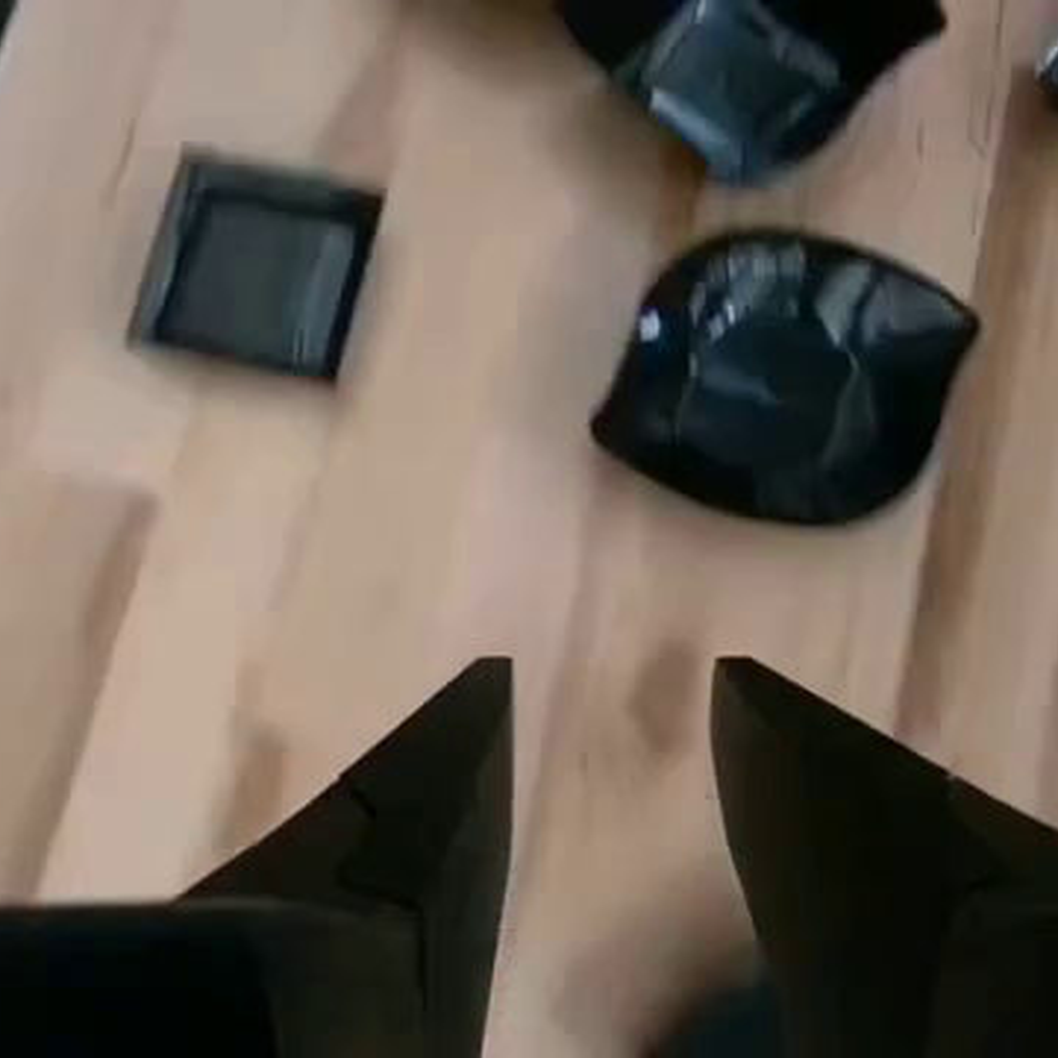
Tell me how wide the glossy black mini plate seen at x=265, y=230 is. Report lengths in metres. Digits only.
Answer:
0.060
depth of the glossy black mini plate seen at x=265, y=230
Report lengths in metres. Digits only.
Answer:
0.281
